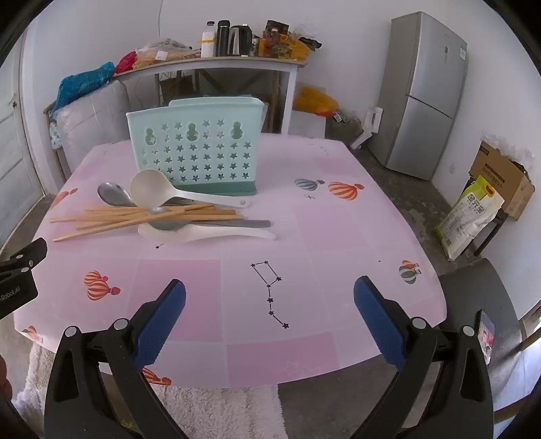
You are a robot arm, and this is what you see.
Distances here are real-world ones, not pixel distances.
How far off is the spot at pixel column 185, row 72 from the spot at pixel column 306, row 328?
Answer: 213.9 cm.
Need to know if the spot at pixel column 178, row 133 is further from the camera than the spot at pixel column 303, row 71. (yes/no)
Answer: No.
At what distance from the camera does the spot at pixel column 186, row 114 appear?
Answer: 22.2 cm.
Say the depth of the spot at pixel column 281, row 313.
Answer: 18.6 cm.
how much further is the spot at pixel column 185, row 72 than the spot at pixel column 306, row 328 from the cam
Answer: 127.5 cm.
How far is the spot at pixel column 264, row 91 from where the picture was taken?
Answer: 160.6 cm.
